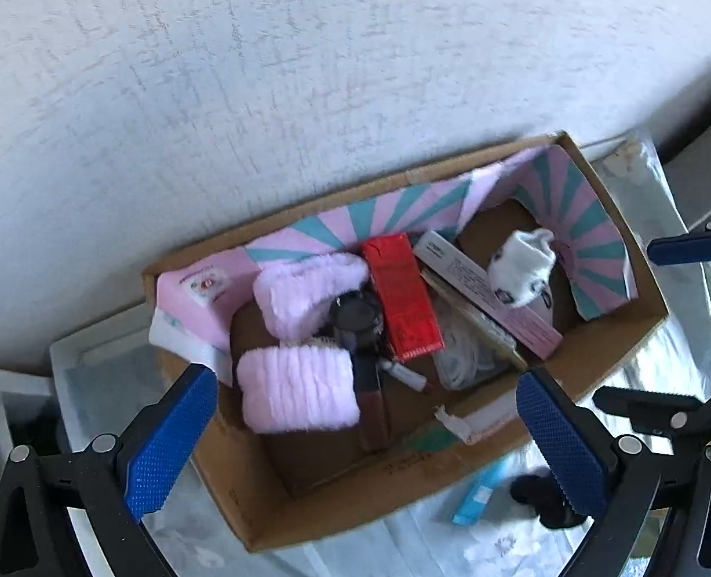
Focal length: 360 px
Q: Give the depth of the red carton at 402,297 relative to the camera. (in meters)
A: Estimated at 0.237 m.
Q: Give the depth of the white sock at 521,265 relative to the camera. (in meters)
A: Estimated at 0.208 m.
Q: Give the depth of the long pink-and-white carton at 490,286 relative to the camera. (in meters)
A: Estimated at 0.241 m.
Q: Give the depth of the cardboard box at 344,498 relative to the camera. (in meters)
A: Estimated at 0.199 m.
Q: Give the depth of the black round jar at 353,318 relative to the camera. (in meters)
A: Estimated at 0.231 m.
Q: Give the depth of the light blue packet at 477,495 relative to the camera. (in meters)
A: Estimated at 0.246 m.
